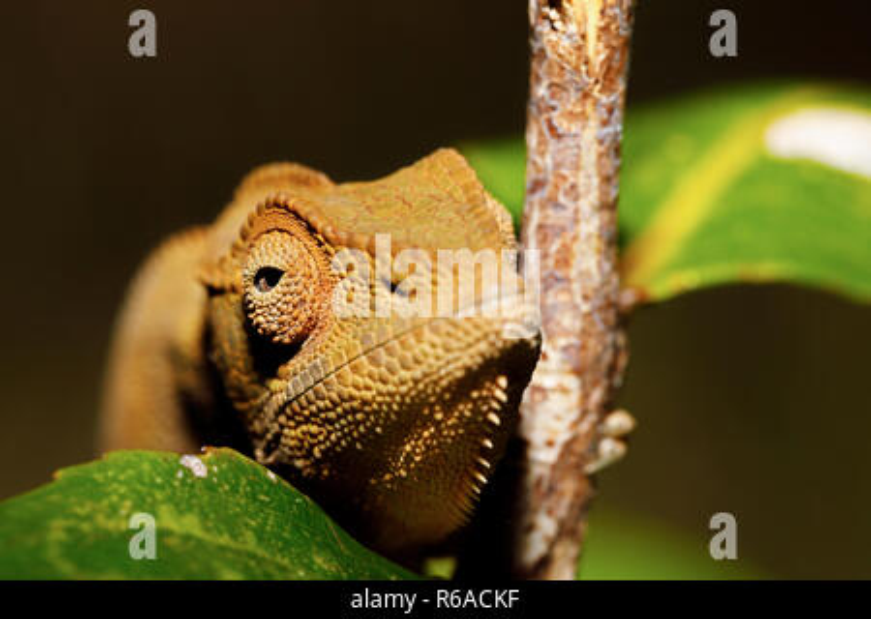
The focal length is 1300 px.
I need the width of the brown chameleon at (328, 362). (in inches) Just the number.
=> 1.1
